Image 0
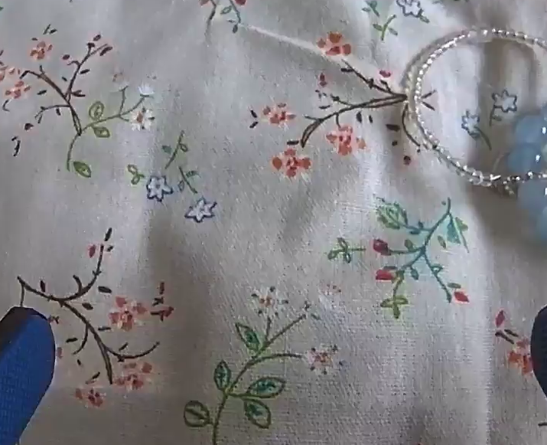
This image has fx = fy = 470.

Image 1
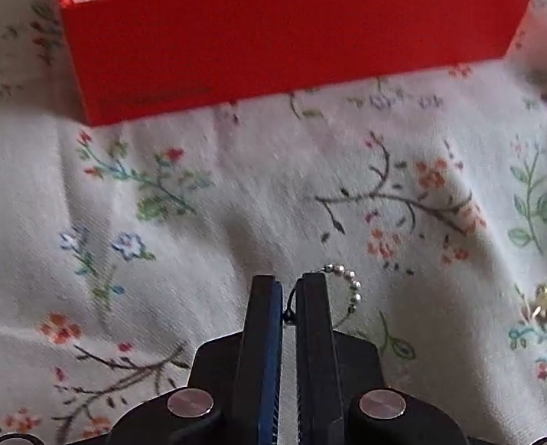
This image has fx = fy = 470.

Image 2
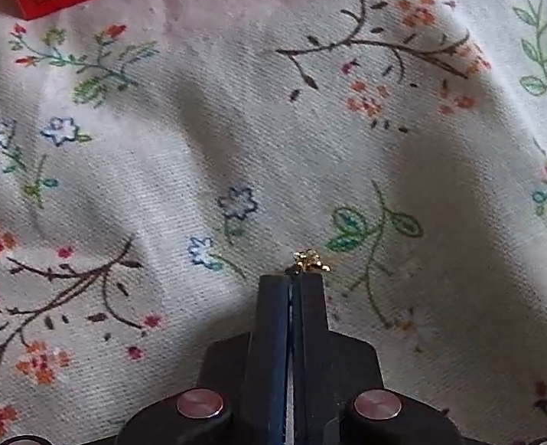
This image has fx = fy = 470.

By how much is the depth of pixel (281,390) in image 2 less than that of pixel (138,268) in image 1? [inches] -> 3.2 inches
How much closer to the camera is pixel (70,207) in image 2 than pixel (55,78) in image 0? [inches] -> 2.7 inches
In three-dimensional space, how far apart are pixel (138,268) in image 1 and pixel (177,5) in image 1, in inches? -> 3.2 inches
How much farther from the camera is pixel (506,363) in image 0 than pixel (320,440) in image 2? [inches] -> 2.7 inches
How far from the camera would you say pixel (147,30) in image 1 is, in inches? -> 6.5 inches
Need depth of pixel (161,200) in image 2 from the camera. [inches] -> 5.3 inches
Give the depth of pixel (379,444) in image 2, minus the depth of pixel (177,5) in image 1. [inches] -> -3.3 inches
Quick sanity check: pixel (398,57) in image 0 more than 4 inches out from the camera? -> Yes
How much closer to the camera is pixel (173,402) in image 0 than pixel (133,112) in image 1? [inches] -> 1.7 inches
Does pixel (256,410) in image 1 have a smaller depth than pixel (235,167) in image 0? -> Yes
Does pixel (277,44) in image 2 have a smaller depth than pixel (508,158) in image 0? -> Yes
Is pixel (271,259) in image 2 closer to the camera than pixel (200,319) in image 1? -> Yes
